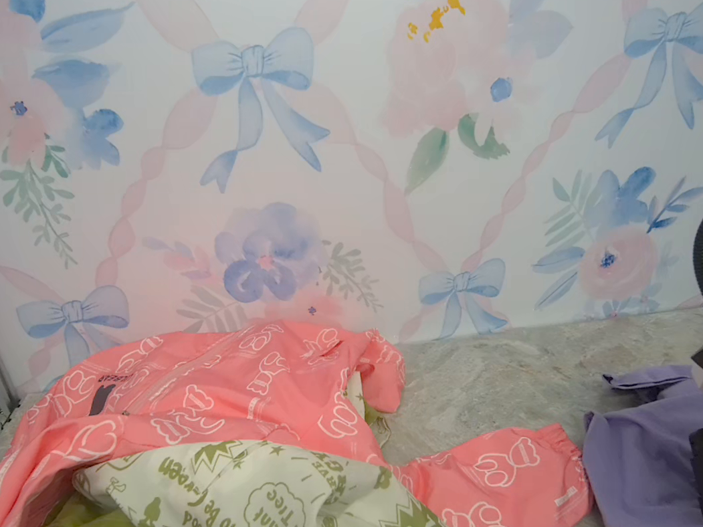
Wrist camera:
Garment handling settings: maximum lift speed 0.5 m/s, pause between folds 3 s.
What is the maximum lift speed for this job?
The maximum lift speed is 0.5 m/s.
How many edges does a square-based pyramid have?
Eight edges
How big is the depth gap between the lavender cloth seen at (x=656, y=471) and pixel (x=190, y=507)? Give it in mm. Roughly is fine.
162 millimetres
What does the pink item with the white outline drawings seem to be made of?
It seems to be made of a thin, smooth fabric.
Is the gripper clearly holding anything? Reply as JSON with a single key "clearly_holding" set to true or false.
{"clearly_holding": false}
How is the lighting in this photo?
The lighting is soft and fairly even, with no harsh shadows.
